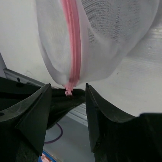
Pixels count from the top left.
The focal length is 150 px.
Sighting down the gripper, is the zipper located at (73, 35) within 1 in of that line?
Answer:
No.
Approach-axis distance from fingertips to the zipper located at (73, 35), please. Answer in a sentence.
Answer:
The zipper located at (73, 35) lies ahead of the gripper tips, along the gripper axis, by 15 mm.
